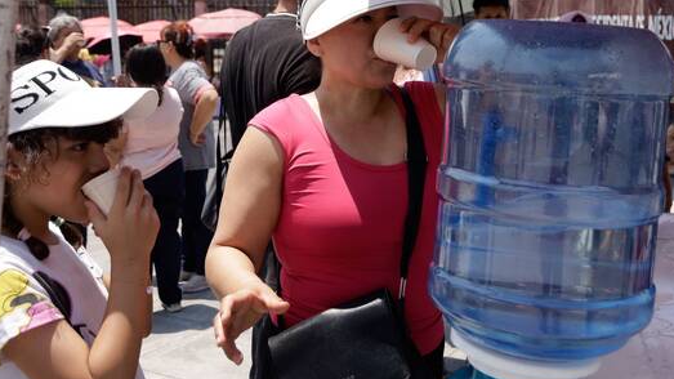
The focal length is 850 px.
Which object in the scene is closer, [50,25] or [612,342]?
[612,342]

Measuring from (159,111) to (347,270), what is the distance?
3.76 metres

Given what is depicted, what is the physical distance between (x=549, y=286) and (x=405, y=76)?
2328 mm

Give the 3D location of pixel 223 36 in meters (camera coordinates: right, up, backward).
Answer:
(-3.00, 4.05, -22.38)

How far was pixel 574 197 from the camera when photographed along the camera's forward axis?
163cm

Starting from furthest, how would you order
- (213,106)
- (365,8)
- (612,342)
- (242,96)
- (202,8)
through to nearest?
(202,8)
(213,106)
(242,96)
(365,8)
(612,342)

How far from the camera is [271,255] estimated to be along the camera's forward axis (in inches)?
128

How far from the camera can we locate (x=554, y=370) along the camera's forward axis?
1524 millimetres

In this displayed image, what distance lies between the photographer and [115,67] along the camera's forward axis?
7400 mm

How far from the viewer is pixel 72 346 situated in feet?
5.57

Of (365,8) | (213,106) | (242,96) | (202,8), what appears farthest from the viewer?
(202,8)

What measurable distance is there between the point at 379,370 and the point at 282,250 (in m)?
0.39

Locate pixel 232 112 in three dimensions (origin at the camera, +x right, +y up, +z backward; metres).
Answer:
(-0.44, 0.33, -3.59)

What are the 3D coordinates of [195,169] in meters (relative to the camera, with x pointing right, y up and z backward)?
(-1.10, 0.15, -6.54)

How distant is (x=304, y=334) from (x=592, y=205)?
72cm

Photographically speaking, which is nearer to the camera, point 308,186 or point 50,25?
point 308,186

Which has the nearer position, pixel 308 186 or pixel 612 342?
pixel 612 342

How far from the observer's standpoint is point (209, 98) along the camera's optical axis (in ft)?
20.7

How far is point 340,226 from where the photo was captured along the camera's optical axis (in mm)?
1985

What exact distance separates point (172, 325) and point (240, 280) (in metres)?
4.14

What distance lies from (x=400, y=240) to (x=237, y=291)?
0.47 meters

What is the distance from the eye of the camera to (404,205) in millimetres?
2040

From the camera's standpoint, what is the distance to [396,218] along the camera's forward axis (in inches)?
80.1
